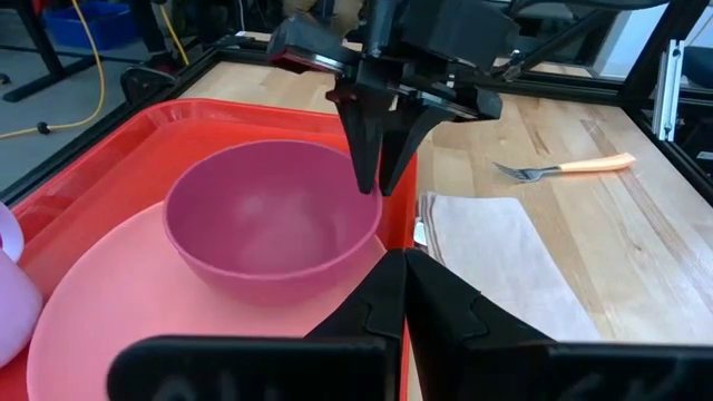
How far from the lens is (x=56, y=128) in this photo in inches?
79.18

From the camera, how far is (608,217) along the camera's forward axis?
393 mm

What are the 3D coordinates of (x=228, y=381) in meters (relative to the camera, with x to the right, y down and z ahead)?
(-0.013, 0.018, 0.037)

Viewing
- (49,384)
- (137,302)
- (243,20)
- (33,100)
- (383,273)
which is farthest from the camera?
(33,100)

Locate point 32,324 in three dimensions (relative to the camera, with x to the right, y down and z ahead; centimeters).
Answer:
(-22.1, 8.1, 24.1)

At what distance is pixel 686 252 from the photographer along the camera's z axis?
360 mm

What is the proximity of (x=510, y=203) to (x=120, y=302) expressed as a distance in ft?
1.204

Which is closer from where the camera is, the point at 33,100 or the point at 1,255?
the point at 1,255

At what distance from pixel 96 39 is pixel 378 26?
3.365 metres

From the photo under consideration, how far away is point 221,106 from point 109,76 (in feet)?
9.010

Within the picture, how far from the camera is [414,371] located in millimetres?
252

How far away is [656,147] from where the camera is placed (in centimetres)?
52.2

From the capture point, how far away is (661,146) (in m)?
0.525

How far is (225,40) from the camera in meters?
0.683

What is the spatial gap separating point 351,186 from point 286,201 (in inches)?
2.40

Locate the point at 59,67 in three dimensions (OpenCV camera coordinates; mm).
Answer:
(-2094, -955, 2487)

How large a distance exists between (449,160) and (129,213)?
0.362m

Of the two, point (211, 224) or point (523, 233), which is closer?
point (211, 224)

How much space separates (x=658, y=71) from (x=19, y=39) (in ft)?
13.408

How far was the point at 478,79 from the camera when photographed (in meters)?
0.628

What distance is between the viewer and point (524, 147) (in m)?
0.497

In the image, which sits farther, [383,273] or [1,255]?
[1,255]

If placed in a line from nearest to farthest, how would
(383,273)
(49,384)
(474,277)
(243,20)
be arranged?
(383,273), (49,384), (474,277), (243,20)
